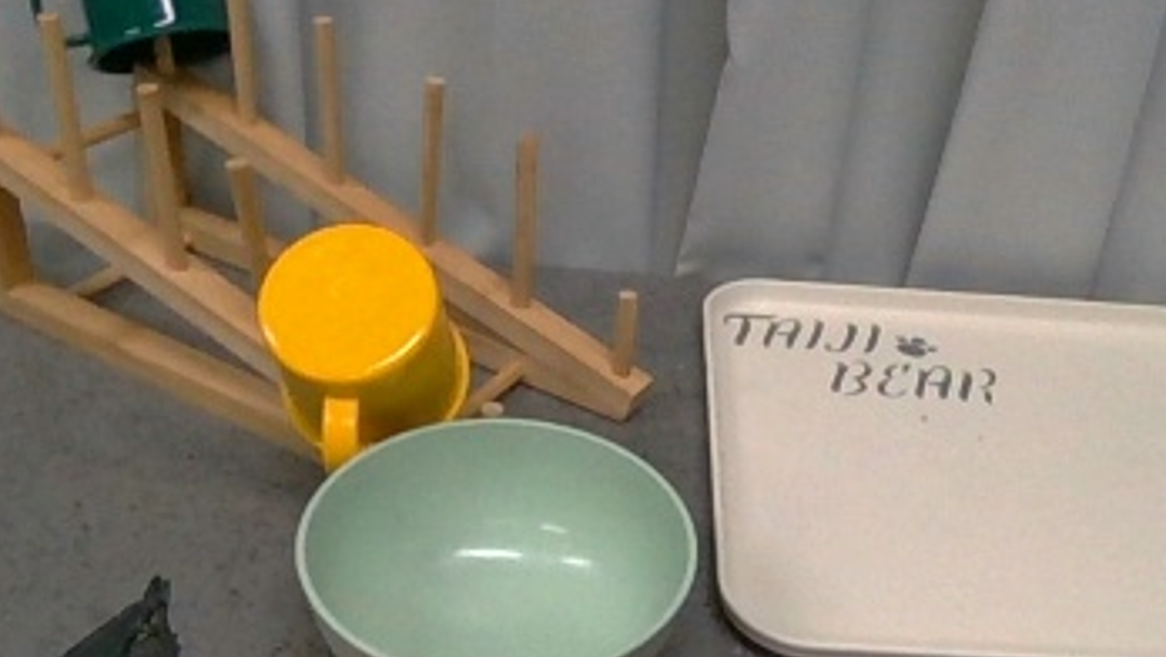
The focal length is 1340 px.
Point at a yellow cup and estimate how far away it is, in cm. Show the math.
Position in the image: (370, 353)
Edges: (312, 232), (400, 432)
Size in pixels = √((400 - 312)² + (432 - 232)²) = 219 px
Actual size ≈ 8.2 cm
Distance from the camera = focal length × actual size / size in pixels = 1340 × 8.2 / 219 = 50.2 cm
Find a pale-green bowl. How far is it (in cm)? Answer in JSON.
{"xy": [494, 571], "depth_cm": 51.6}
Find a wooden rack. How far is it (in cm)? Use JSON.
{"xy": [182, 273], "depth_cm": 58.5}
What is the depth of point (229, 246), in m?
0.694
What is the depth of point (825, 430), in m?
0.632
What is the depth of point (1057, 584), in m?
0.546
